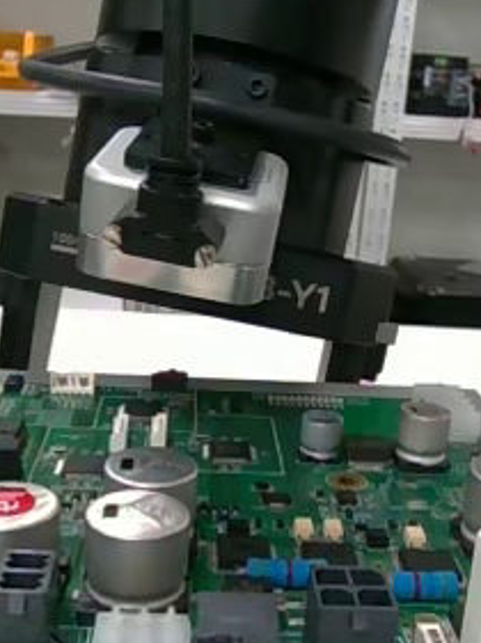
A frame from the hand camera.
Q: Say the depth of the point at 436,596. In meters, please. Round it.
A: 0.16 m
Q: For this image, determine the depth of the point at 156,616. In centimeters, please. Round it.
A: 13 cm
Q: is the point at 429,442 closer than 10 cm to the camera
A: no
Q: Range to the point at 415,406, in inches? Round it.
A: 9 in
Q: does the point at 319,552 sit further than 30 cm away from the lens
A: no
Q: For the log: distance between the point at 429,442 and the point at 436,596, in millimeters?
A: 71 mm
